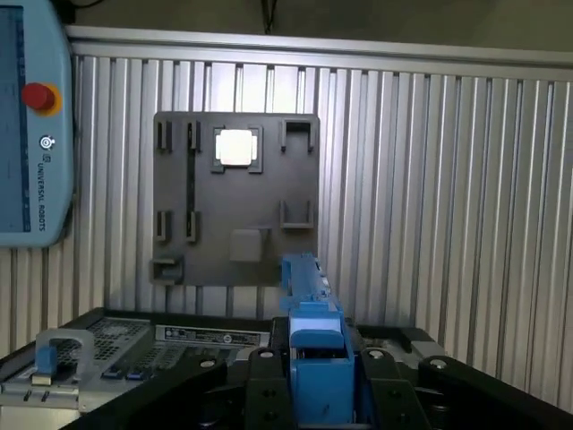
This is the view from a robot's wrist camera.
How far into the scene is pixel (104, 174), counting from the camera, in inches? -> 17.3 inches.
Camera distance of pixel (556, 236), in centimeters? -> 45.2 centimeters.
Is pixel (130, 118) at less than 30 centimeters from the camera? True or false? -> False.
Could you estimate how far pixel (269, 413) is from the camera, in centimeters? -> 7.7 centimeters.
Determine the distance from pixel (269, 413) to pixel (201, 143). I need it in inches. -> 15.6 inches.
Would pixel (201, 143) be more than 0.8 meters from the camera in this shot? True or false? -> False.
